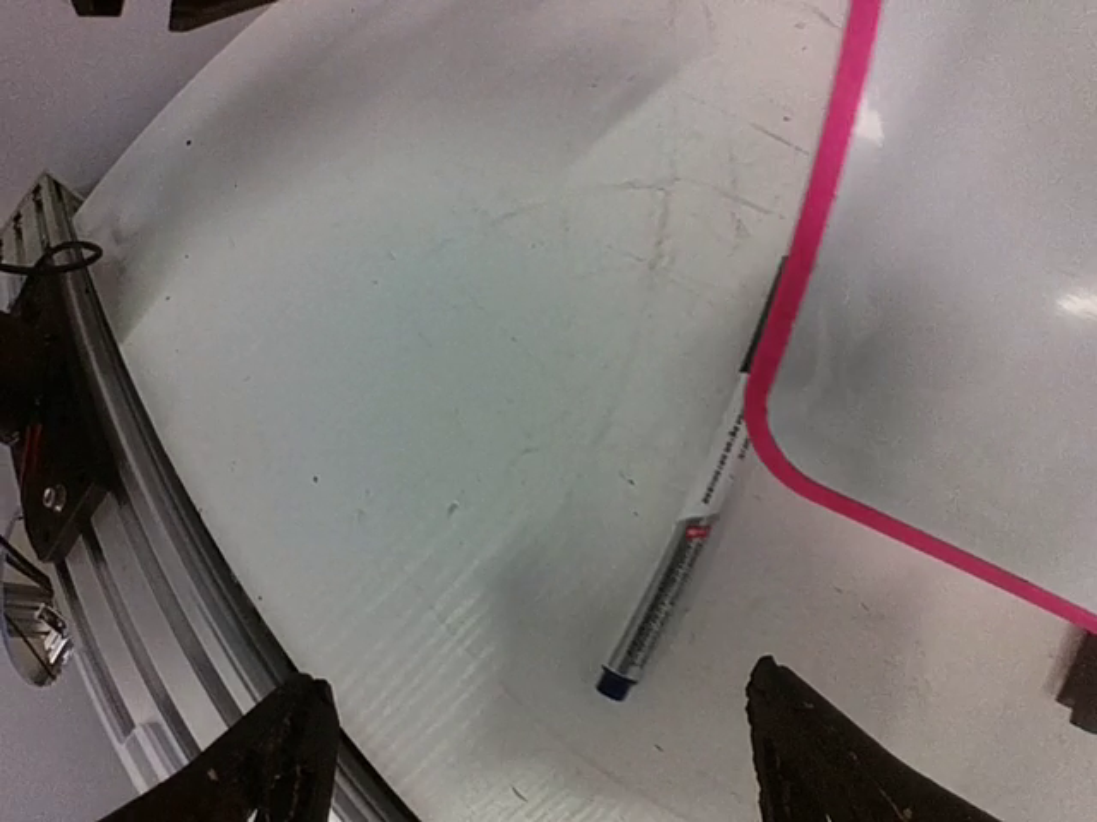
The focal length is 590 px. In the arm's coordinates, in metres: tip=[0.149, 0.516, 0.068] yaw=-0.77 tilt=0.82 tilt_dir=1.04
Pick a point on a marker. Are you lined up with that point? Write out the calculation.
Marker: at (623, 672)
Going straight down, the gripper lands at: (605, 667)
Gap right in the picture ≈ 0.006 m
Gap up in the picture ≈ -0.002 m
Picture right, in the arm's axes = (cos(yaw), sin(yaw)) = (cos(-0.77), sin(-0.77)) = (0.718, -0.696)
Picture up, in the arm's axes = (-sin(yaw), cos(yaw)) = (0.696, 0.718)
Move = gap right * picture right + gap up * picture up = 0.006 * (0.718, -0.696) + (-0.002) * (0.696, 0.718) = (0.003, -0.006) m
New position = tip + move = (0.149, 0.516) + (0.003, -0.006) = (0.152, 0.510) m
Length of the move = sqrt(0.003^2 + (-0.006)^2) = 0.007 m
Lined up (within 0.02 m)? 0.007 < 0.02, so yes
